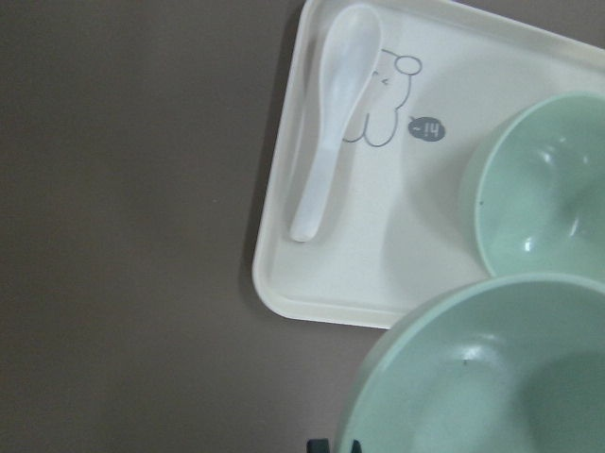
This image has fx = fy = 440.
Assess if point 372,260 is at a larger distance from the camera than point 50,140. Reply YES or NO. YES
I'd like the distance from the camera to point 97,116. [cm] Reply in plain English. The camera sees point 97,116 at a depth of 26.1 centimetres.
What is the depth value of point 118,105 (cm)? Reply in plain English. The distance from the camera to point 118,105 comes out to 26.3 centimetres.
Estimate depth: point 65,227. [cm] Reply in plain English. The estimated depth of point 65,227 from the camera is 26.7 centimetres.
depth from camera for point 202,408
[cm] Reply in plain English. The depth of point 202,408 is 30.3 centimetres.
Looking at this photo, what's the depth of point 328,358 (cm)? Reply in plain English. Measured from the camera, point 328,358 is 31.7 centimetres away.
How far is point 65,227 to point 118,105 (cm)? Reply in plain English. Going straight from point 65,227 to point 118,105 covers 8.1 centimetres.
